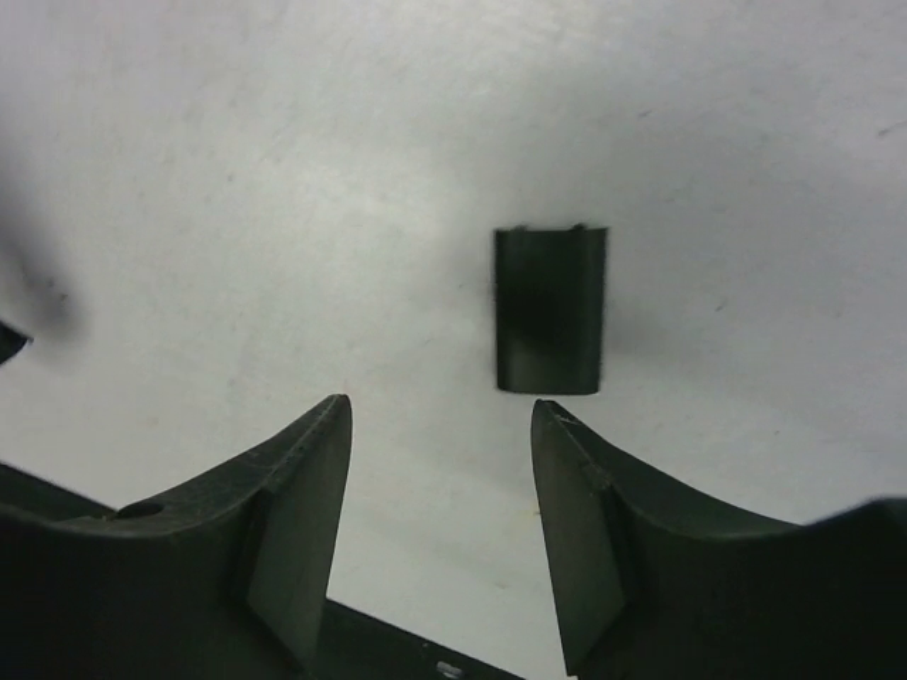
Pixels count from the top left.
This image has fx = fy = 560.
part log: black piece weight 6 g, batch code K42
what's the side-to-side gap from the fingers to the small black battery cover located at (550, 309)
39 millimetres right.
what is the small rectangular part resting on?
a pale, scuffed surface
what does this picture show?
A small black rectangular piece with raised side edges lies on a pale, scuffed surface, with two dark gripper fingers reaching in from the bottom.
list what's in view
black rectangular piece, two dark gripper fingers, pale scuffed surface, dark object at left edge
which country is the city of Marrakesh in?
Marrakesh is in Morocco.
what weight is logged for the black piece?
6 g
